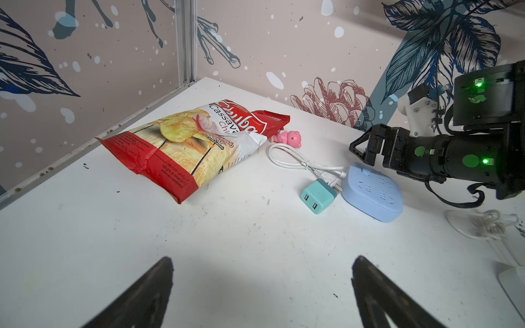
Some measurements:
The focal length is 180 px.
- nearest fingertip candidate the teal plug at pixel (318, 195) vs the light-blue socket block at pixel (372, 194): teal plug
